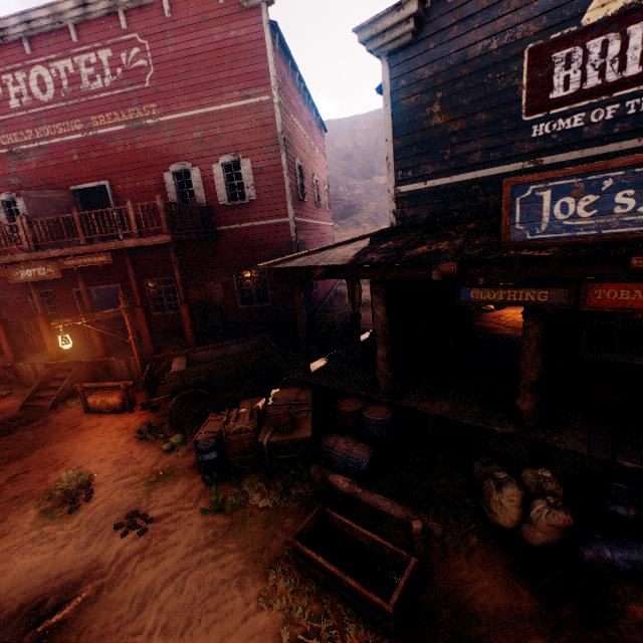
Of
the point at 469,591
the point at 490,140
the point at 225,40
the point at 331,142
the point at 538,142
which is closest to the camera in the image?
the point at 469,591

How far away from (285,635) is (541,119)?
26.4 ft

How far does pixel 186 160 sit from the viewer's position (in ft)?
39.2

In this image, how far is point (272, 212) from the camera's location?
11977 mm

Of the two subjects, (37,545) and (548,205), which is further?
(37,545)

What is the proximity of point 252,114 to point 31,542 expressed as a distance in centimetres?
1257

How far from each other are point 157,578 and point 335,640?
104 inches

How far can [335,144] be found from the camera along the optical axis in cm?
6188

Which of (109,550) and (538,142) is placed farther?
(538,142)

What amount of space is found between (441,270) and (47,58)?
53.7 feet

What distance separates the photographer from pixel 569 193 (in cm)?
379

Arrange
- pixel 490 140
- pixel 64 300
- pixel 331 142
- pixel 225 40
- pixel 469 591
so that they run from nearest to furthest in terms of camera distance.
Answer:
pixel 469 591 → pixel 490 140 → pixel 225 40 → pixel 64 300 → pixel 331 142

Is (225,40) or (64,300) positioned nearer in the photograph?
(225,40)

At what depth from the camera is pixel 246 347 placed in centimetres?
954

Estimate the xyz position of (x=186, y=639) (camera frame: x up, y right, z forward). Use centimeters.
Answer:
(-364, -154, 368)

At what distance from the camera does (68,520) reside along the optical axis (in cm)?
561

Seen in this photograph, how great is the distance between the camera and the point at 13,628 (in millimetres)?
4031

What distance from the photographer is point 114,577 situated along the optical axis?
4.51 meters

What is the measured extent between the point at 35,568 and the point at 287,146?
41.6ft

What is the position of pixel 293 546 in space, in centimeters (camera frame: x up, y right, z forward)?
(-294, -36, 421)

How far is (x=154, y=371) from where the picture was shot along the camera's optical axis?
11.5 metres

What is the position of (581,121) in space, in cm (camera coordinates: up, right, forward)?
(311, 403, 498)

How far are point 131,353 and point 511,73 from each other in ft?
42.5
